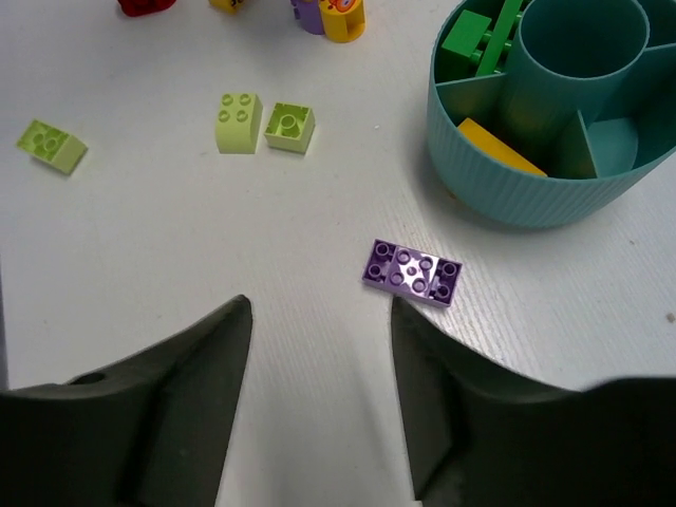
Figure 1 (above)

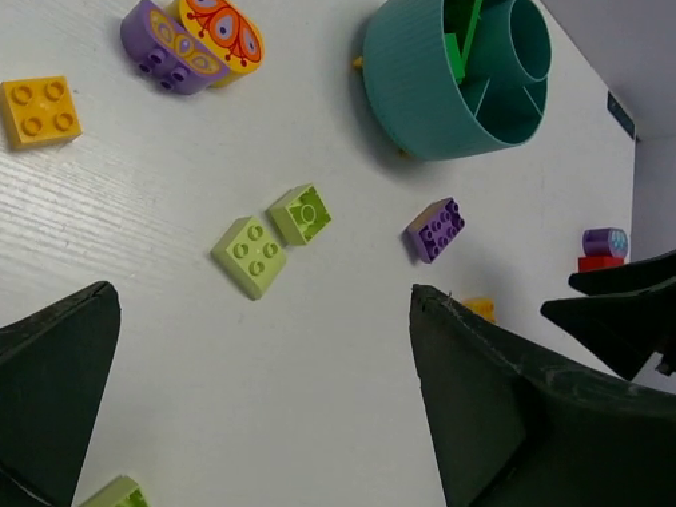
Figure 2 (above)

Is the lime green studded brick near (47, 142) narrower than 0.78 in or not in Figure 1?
nope

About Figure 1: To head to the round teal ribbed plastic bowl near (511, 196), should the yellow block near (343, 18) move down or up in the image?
down

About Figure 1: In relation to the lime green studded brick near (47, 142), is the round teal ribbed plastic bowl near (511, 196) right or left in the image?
right

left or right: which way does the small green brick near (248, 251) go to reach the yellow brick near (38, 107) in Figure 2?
left

